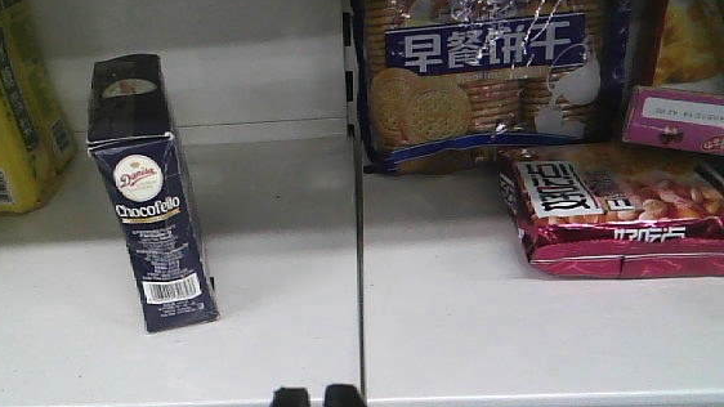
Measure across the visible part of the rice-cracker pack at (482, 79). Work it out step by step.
Physical size ≈ 19.1 cm
Edge pixels: (361, 79), (621, 79)
Size in pixels = 621 - 361 = 260 px
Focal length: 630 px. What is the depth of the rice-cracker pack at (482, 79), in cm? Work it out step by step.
Distance = focal length * physical size / size in pixels = 630 * 19.1 / 260 = 46.3 cm
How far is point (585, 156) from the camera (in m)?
0.420
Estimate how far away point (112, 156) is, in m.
0.309
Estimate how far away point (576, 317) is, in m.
0.342
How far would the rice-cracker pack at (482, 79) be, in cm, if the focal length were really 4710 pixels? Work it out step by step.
Distance = focal length * physical size / size in pixels = 4710 * 19.1 / 260 = 346.0 cm
